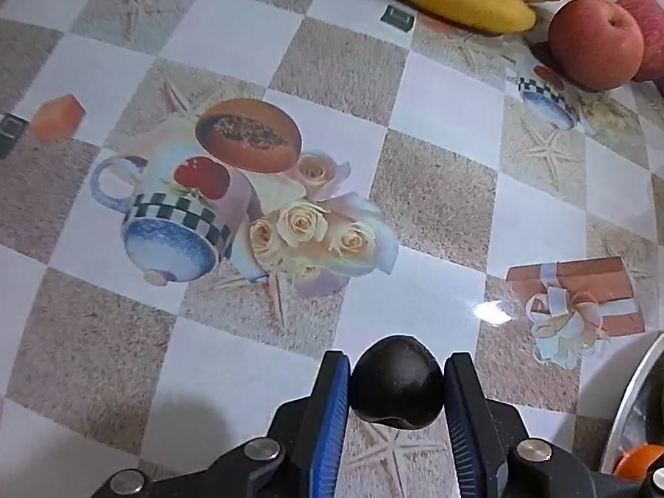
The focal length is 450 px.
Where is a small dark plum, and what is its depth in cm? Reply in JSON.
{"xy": [397, 384], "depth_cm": 11.3}
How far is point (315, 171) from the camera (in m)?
0.210
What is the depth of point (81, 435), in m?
0.136
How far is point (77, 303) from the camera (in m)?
0.153
